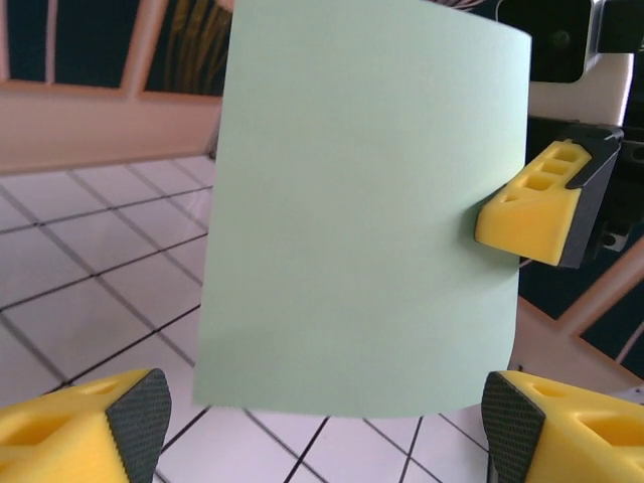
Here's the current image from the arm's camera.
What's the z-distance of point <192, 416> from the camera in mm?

Looks like 371 mm.

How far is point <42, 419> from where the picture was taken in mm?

It's 70 mm away.

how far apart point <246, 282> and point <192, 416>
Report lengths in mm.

Estimated: 290 mm.

